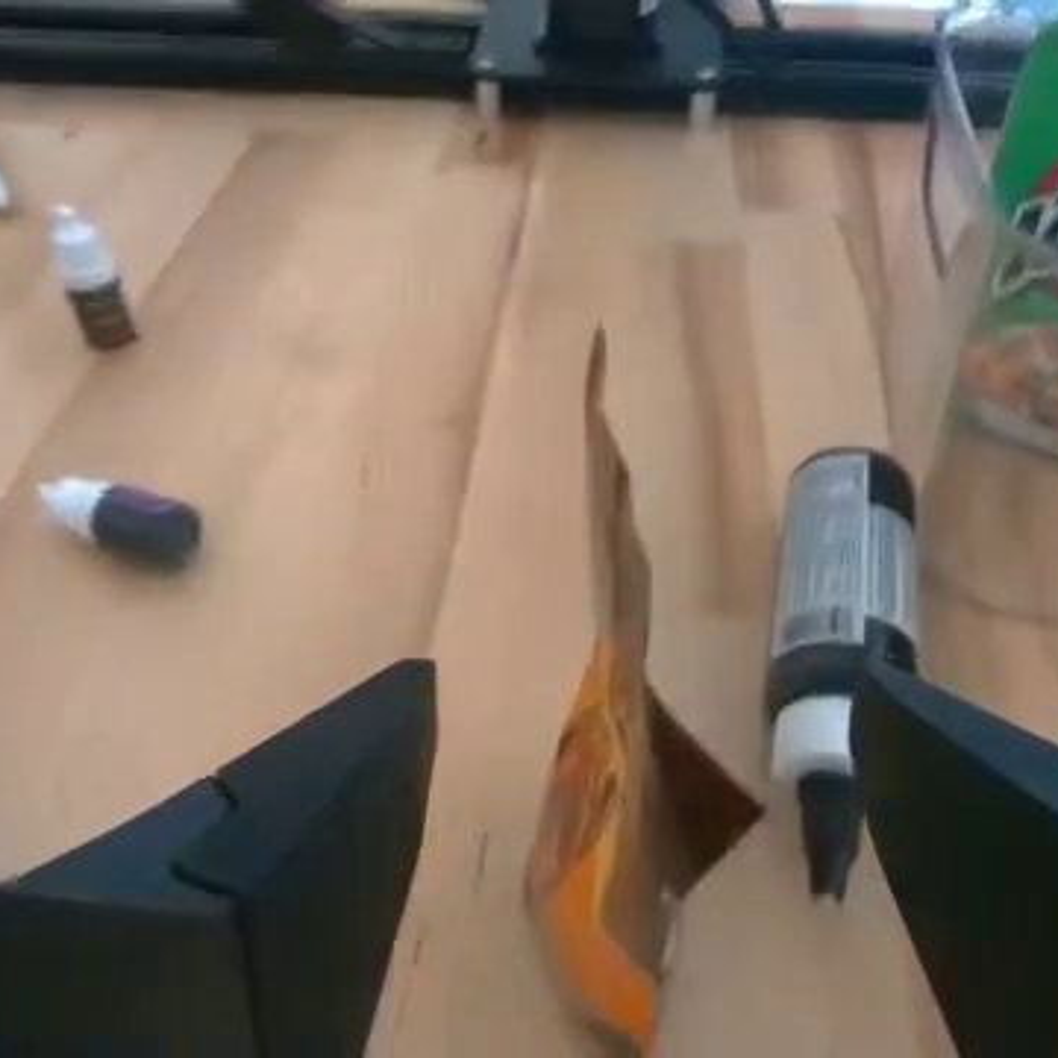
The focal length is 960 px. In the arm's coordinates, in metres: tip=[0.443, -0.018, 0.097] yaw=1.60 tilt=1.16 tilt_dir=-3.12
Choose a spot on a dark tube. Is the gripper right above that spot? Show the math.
Dark tube: at (836, 648)
Spot straight below the gripper: (618, 1024)
Error right in the image ~ 0.048 m
Error up in the image ~ 0.066 m
Image right, in the arm's axes = (cos(yaw), sin(yaw)) = (cos(1.60), sin(1.60)) = (-0.029, 1.000)
Image up, in the arm's axes = (-sin(yaw), cos(yaw)) = (-1.000, -0.029)
Move = error right * image right + error up * image up = 0.048 * (-0.029, 1.000) + 0.066 * (-1.000, -0.029) = (-0.067, 0.046) m
Goal = tip + move = (0.443, -0.018) + (-0.067, 0.046) = (0.376, 0.028) m
Distance to move = sqrt((-0.067)**2 + 0.046**2) = 0.081 m
Lined up (within 0.02 m)? 0.081 >= 0.02, so no
